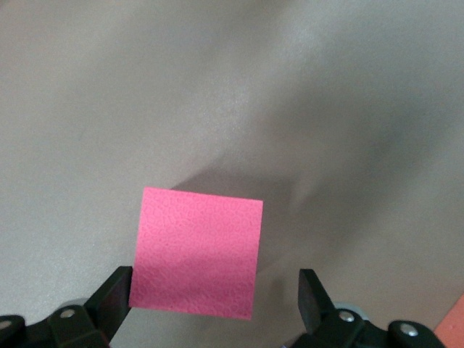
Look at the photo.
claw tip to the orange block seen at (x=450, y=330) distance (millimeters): 165
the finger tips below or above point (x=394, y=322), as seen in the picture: above
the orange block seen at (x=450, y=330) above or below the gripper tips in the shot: below
